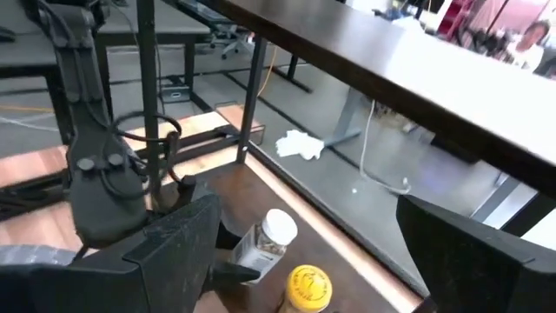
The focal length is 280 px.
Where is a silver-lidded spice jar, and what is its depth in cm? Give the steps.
Location: (259, 250)
Endpoints: (249, 229), (279, 259)
Size in the image = sqrt((279 - 249)**2 + (259 - 229)**2) = 42 px
Physical size ~ 5.1 cm
Depth = focal length * physical size / size in the image = 280 * 5.1 / 42 = 34.0 cm
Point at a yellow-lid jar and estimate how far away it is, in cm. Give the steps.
Location: (307, 295)
Endpoints: (286, 289), (332, 289)
Size in the image = 332 - 286 = 46 px
Physical size ~ 5.0 cm
Depth = focal length * physical size / size in the image = 280 * 5.0 / 46 = 30.4 cm
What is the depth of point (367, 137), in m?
2.777
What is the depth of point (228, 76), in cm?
315.0
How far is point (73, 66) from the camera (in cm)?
31.7
